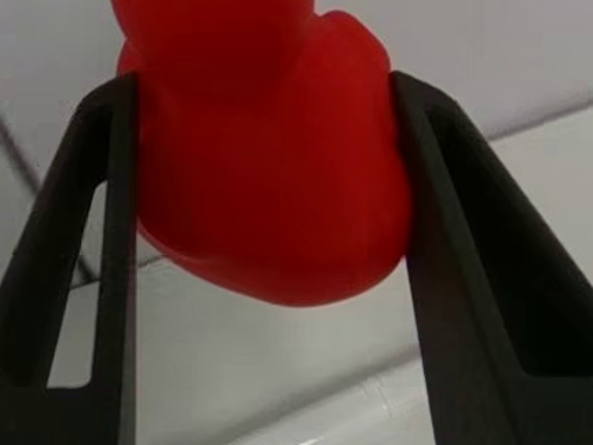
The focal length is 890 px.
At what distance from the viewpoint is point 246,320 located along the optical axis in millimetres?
359

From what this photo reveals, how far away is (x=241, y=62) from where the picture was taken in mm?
111

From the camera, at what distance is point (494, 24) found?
33.4 cm

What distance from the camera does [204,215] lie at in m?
0.117

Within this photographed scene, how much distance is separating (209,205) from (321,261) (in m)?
0.016

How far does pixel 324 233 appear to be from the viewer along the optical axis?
11.4 cm

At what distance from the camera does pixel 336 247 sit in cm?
11.4

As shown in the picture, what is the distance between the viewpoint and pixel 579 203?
374mm

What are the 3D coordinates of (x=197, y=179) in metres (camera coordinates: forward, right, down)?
(0.116, -0.013, -0.006)

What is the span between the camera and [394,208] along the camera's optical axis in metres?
0.115

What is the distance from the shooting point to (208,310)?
0.363m

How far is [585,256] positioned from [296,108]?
272 millimetres

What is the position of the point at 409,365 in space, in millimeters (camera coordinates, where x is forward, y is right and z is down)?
(337, 40, 52)

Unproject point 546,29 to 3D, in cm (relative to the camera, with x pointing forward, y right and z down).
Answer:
(34.7, 9.5, -7.5)
